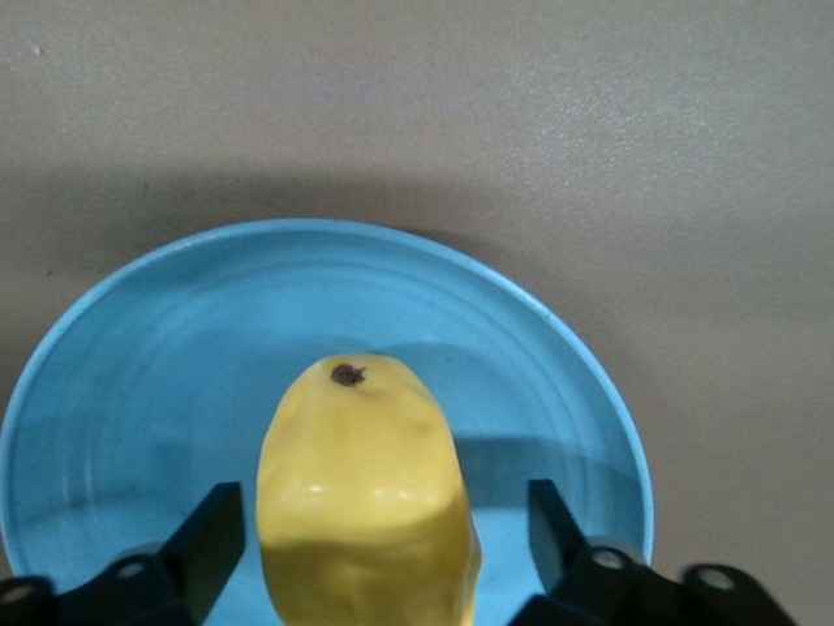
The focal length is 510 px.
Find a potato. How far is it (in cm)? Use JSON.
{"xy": [366, 484], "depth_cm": 10.3}
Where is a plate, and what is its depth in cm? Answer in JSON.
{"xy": [143, 352], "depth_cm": 15.5}
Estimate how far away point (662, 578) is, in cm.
10.8
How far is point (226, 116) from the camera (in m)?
0.15
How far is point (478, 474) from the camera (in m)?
0.17
